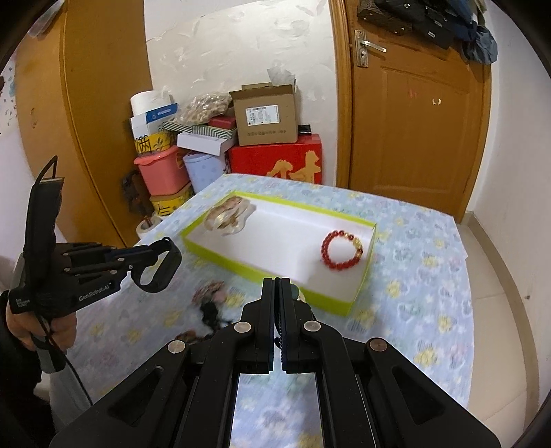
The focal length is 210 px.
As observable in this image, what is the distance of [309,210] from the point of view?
1.142 feet

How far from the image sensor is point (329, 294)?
248mm

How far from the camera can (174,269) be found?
0.658ft

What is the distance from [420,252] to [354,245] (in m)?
0.117

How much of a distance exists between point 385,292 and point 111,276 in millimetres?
303

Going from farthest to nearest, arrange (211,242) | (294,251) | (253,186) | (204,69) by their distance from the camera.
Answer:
(204,69), (253,186), (211,242), (294,251)

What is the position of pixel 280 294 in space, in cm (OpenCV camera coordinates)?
(0.3, 3.1, 10.2)

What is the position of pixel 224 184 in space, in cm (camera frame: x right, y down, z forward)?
(-12.5, -11.7, 51.6)

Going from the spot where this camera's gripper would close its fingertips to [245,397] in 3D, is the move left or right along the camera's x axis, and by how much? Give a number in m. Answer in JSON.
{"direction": "left", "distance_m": 0.030}

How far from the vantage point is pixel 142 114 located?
0.680 m

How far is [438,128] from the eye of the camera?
0.710m

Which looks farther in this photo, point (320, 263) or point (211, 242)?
point (211, 242)

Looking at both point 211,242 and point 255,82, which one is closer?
point 211,242

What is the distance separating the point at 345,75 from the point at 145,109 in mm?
894

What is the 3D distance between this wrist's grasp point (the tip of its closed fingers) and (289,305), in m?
0.039

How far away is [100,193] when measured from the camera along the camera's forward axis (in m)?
0.643

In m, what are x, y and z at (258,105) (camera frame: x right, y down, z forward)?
(-0.061, -0.490, 0.720)

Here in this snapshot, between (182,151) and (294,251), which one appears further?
(182,151)

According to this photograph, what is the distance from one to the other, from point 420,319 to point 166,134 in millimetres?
1016

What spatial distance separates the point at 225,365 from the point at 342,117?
1.000 m

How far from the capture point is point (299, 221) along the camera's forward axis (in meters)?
0.367

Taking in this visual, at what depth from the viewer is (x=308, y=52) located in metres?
0.662

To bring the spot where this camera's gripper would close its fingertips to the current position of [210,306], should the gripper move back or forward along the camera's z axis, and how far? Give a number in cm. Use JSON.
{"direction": "forward", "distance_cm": 10.6}

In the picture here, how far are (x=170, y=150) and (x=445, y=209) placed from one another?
1528 mm

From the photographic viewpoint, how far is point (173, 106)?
83.5 centimetres

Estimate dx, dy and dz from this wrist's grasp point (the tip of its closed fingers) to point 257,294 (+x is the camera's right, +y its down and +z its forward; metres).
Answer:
(-0.023, 0.044, 0.133)

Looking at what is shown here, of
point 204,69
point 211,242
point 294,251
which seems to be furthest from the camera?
point 204,69
